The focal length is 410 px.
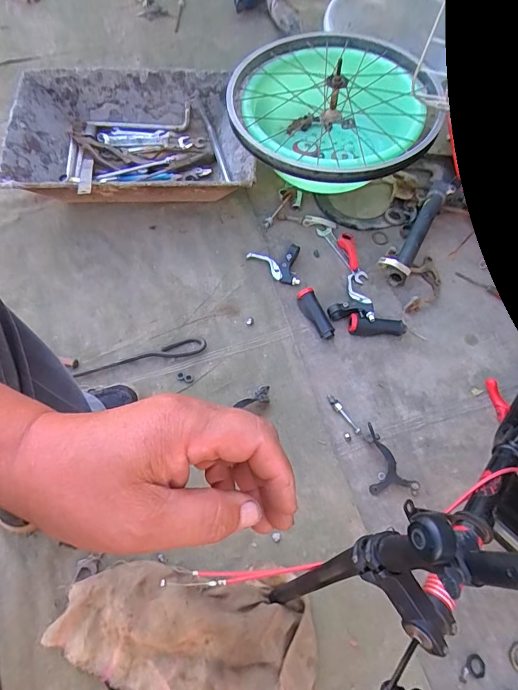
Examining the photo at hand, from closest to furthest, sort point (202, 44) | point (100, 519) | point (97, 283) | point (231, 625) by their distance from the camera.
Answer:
point (100, 519), point (231, 625), point (97, 283), point (202, 44)

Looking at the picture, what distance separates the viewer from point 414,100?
73.2 centimetres

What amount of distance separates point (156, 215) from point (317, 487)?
611mm

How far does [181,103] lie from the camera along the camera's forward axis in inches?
33.85

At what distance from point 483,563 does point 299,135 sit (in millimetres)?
848

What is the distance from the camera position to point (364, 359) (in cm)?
74.7

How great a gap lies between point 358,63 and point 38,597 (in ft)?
3.480

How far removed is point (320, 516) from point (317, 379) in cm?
22.8

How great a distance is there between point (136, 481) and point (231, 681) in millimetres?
533

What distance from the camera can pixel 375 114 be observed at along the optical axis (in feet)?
2.545

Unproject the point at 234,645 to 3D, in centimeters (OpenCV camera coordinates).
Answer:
(-3.3, 40.3, 54.6)

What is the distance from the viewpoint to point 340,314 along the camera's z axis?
753 millimetres

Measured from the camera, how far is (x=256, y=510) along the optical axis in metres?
0.211

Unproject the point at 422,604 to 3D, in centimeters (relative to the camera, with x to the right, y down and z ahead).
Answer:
(15.8, 25.2, 39.5)

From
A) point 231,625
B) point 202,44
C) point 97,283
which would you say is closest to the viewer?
point 231,625

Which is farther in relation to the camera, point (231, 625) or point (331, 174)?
point (331, 174)

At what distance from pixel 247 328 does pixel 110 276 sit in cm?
29.0

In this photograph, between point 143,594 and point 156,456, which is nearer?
point 156,456

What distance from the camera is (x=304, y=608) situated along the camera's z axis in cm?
58.5

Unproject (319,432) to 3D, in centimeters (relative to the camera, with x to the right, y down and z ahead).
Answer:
(10.4, 15.1, 70.1)

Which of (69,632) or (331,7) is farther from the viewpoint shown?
(331,7)

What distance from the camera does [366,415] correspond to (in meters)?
0.707

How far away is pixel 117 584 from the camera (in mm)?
591
